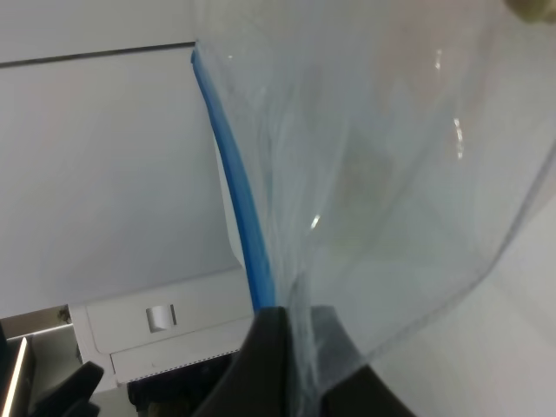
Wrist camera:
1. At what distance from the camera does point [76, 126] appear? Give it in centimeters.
73.0
